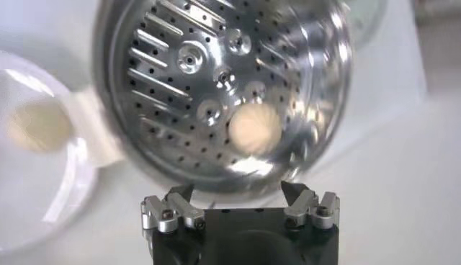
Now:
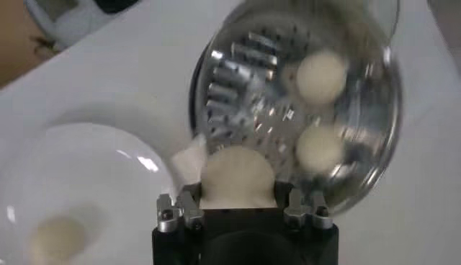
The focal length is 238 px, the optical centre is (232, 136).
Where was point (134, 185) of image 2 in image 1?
[49, 133]
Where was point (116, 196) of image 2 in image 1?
[25, 141]
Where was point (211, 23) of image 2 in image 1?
out of view
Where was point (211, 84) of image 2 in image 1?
[139, 26]
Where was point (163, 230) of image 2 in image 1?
on the gripper
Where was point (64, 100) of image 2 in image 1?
out of view
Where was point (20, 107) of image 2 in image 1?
out of view
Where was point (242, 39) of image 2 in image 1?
out of view
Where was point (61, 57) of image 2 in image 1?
out of view
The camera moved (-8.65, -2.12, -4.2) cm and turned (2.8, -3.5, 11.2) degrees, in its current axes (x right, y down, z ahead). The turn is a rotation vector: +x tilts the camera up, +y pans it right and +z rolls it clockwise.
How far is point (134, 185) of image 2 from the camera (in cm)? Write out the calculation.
Match in image 1: (49, 133)
Lens distortion: small
Without the rotation = (49, 133) rotated by (-2.8, 3.5, -11.2) degrees = (74, 177)
Shift in x = 74 − 134 = -60 px
Pixels from centre = 74 − 232 = -158 px
Depth = (focal length × move right − pixels from centre × move ahead) / shift = (238 × (-8.65) − (-158) × (-4.2)) / (-60) = (-2058.7 − 663.6) / (-60) = -2722.3 / (-60) = 45.4 cm
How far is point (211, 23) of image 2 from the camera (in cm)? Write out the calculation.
Match in image 1: out of view, so can't triangulate
Estimated depth ≈ 47.8 cm
